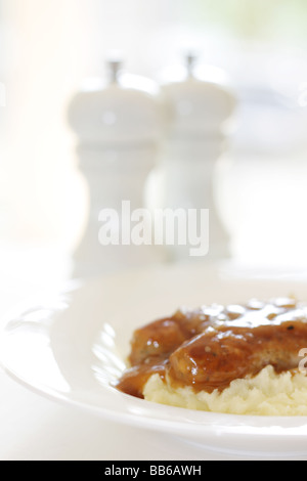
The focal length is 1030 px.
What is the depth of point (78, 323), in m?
0.54
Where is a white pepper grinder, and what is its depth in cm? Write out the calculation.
Location: (114, 166)
Opposite edges: (107, 272), (118, 59)
Apparent size = √((118 - 107)² + (272 - 59)²) = 213 px
Physical size ≈ 13.5 cm
Depth = focal length · physical size / apparent size = 1030 · 13.5 / 213 = 65.3 cm
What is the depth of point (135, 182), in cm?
65.9
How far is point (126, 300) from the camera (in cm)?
58.0
